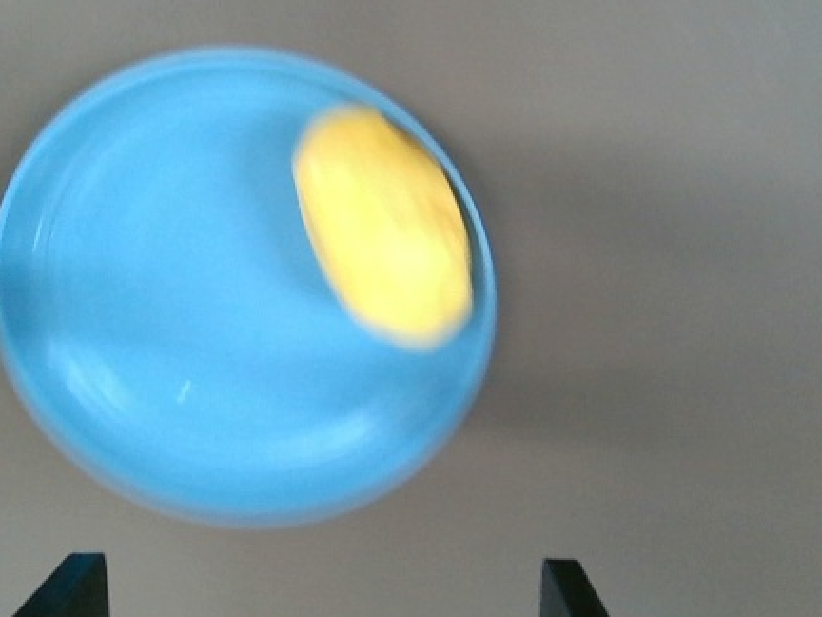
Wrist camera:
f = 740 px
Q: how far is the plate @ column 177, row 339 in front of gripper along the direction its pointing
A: 15.0 centimeters
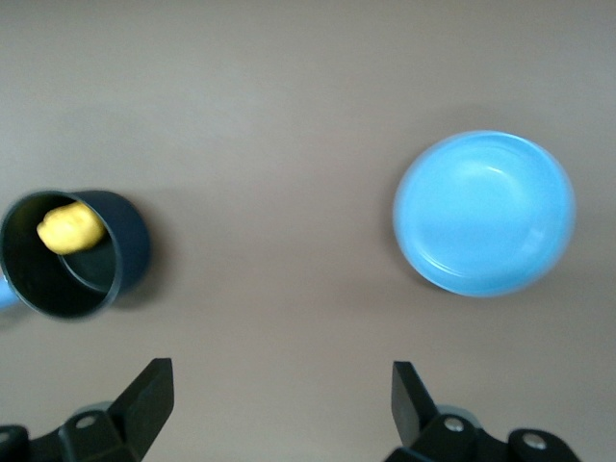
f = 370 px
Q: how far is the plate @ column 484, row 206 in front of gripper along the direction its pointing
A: 30.1 centimeters
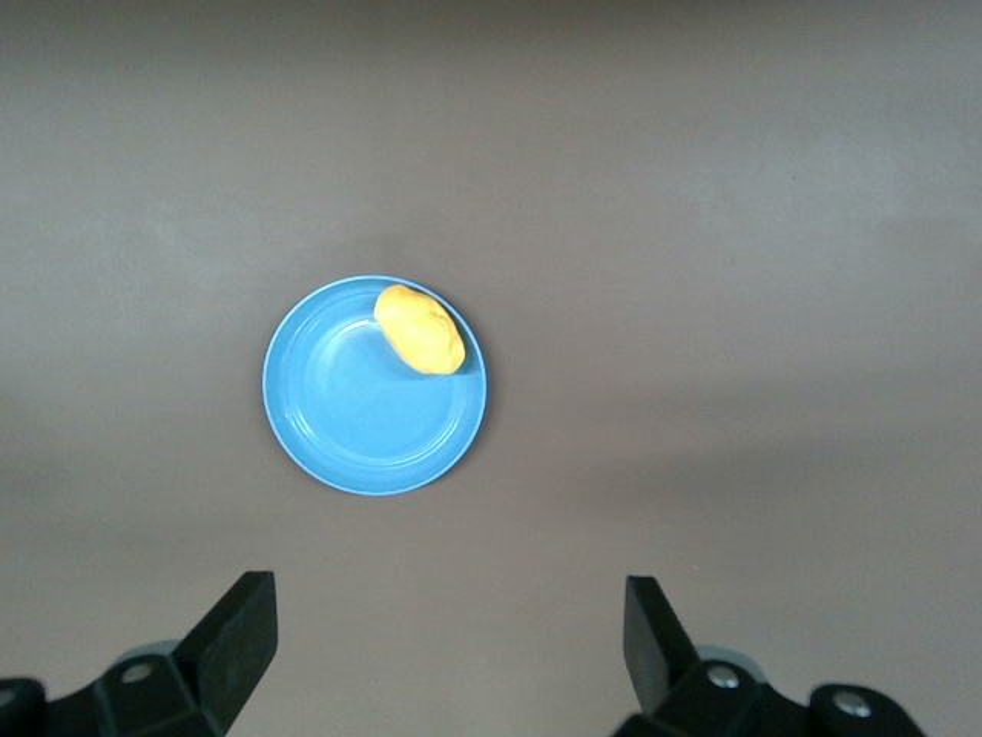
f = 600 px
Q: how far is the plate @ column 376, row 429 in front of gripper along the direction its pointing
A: 38.3 centimeters
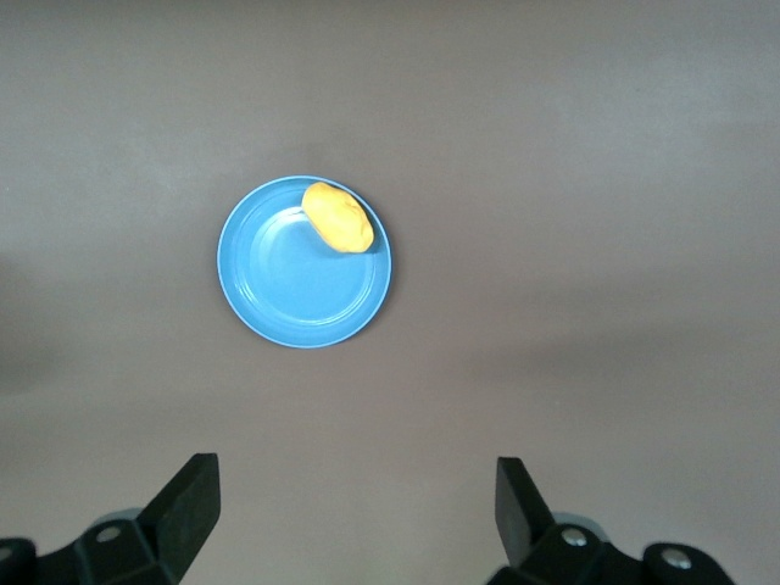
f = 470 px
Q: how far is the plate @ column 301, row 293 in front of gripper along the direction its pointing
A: 40.1 centimeters
